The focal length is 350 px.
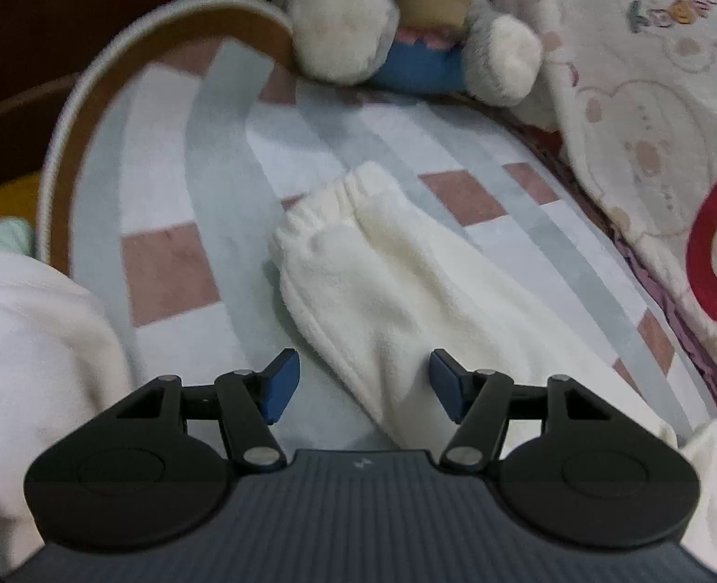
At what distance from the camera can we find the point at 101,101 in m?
0.15

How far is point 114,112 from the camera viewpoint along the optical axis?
16.4 centimetres

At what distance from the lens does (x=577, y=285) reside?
26.8 centimetres

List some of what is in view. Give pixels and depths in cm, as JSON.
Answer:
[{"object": "plush toy", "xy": [403, 40], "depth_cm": 31.1}, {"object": "checked mat", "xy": [172, 267], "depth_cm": 17.8}]

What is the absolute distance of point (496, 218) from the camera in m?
0.29

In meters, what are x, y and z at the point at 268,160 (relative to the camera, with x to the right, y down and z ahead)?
(-0.071, -0.102, 0.253)

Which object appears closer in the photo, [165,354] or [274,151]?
[165,354]

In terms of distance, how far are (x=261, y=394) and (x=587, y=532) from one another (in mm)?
94

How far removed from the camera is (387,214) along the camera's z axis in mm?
178

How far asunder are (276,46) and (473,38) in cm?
23.0

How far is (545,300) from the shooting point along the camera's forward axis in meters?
0.24

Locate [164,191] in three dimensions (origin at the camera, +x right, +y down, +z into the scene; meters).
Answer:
(-0.133, -0.068, 0.204)

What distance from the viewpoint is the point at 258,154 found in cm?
25.5

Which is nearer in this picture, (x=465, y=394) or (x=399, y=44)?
(x=465, y=394)

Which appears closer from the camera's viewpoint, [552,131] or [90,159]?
[90,159]

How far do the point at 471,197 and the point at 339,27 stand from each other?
0.20 m

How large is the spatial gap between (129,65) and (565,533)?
28.6 cm

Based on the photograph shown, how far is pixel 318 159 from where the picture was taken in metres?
0.27
